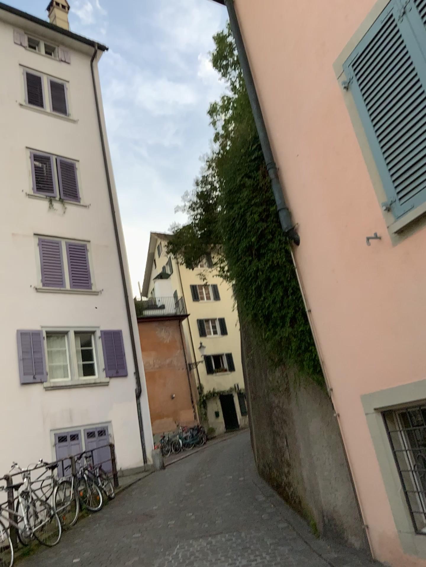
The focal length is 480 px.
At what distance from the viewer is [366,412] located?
3.94 metres

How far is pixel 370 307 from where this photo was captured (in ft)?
12.5

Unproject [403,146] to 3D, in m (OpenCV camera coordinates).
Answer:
(1.33, -0.95, 3.34)

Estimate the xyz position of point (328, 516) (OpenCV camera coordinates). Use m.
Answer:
(1.11, 2.27, 4.61)

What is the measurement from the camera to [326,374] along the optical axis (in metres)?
4.54

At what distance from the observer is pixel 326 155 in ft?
13.8

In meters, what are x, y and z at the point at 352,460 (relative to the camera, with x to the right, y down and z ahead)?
(1.23, 1.58, 4.20)

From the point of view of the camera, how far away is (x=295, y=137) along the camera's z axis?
4699 millimetres

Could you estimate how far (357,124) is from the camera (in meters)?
3.77

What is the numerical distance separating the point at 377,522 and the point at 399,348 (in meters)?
1.56

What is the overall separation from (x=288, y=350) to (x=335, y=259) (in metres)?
1.19

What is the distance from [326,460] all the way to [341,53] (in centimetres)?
371

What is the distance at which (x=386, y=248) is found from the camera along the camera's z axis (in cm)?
358

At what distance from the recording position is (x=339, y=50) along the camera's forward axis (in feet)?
13.0

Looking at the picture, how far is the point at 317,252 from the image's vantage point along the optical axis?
4.50 m
